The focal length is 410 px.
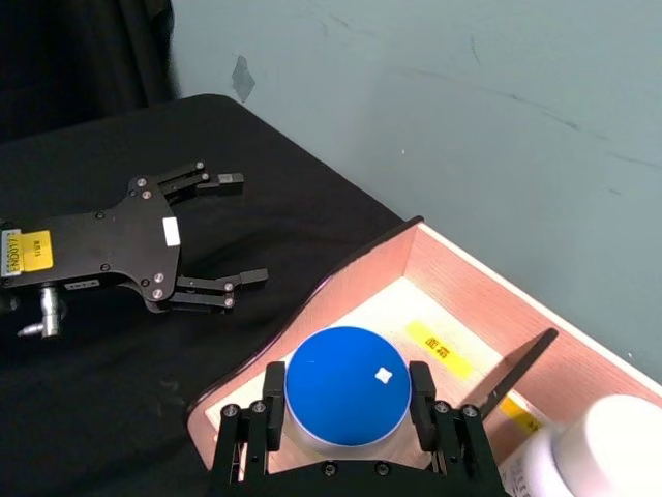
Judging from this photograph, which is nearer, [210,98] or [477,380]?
[477,380]

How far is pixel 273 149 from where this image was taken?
0.60 metres

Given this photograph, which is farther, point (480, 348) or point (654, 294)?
point (654, 294)

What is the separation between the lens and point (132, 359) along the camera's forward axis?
1.121 ft

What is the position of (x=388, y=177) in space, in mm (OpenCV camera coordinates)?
(74, -88, 503)

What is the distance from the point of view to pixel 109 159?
547 millimetres

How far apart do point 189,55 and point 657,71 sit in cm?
73.7

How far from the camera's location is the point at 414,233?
28.6 centimetres

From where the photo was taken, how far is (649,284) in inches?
12.84

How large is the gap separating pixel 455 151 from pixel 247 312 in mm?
261

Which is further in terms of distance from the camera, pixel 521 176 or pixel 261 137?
pixel 261 137

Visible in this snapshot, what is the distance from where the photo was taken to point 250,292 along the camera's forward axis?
1.323 ft

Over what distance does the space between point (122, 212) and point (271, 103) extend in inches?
16.78

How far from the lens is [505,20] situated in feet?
1.06

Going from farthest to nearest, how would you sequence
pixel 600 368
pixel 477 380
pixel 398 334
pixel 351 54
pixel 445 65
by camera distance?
1. pixel 351 54
2. pixel 445 65
3. pixel 398 334
4. pixel 477 380
5. pixel 600 368

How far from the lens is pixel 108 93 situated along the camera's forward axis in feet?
2.62

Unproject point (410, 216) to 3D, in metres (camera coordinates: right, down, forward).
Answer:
(0.101, -0.039, 0.503)

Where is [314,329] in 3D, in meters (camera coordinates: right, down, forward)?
(-0.009, 0.053, 0.268)

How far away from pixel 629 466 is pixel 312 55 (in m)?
0.51

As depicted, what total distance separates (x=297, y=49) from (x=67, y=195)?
1.115 feet

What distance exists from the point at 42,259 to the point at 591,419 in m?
0.28

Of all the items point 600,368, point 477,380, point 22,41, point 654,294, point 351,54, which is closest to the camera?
point 600,368

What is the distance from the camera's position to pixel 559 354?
0.774ft
